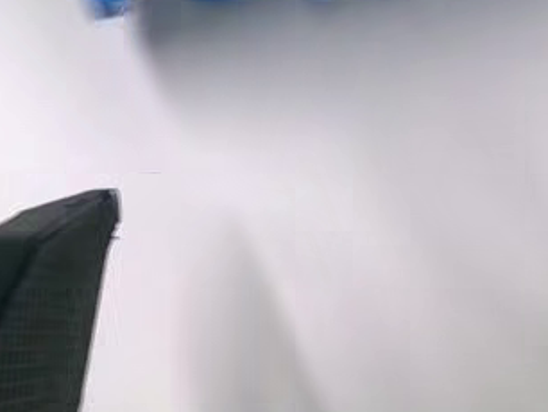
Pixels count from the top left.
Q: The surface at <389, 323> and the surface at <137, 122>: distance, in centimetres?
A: 8.4
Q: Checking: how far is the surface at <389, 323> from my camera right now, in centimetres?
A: 17.4
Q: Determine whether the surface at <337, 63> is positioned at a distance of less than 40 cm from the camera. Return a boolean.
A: true
